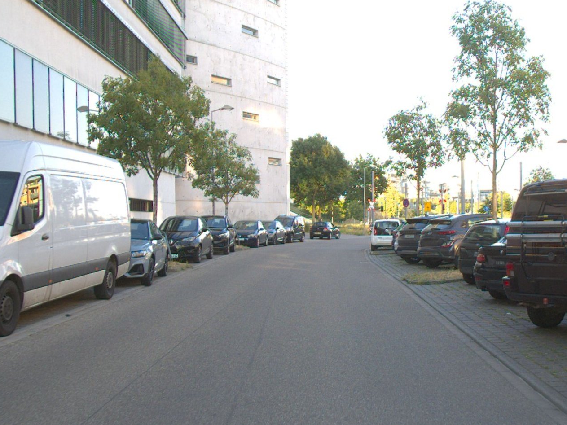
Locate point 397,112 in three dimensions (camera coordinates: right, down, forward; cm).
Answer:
(536, -448, 3366)

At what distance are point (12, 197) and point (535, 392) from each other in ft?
25.4

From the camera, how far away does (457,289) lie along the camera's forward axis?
49.8ft

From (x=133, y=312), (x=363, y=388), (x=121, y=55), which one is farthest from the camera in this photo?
(x=121, y=55)

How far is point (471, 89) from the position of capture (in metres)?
20.0

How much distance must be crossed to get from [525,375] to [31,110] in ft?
65.1

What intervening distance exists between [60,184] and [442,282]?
30.3ft

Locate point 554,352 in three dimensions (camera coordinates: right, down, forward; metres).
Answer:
(3.09, 1.52, 8.05)

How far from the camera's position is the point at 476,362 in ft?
25.5

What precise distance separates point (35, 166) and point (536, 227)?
689 centimetres

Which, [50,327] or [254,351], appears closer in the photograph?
[254,351]

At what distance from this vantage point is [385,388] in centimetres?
664

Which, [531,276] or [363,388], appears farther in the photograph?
[531,276]

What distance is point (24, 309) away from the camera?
10069mm

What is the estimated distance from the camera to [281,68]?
199 ft

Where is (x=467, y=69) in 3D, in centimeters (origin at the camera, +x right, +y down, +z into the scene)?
(501, -372, 1948)

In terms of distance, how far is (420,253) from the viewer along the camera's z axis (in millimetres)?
22203

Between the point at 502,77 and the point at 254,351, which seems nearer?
the point at 254,351

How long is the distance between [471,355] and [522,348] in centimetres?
70

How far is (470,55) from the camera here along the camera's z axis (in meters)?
20.3

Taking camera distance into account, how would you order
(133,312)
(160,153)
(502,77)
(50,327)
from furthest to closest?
(160,153)
(502,77)
(133,312)
(50,327)

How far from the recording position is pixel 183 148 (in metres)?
20.8

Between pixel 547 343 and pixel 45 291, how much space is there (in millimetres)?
6911
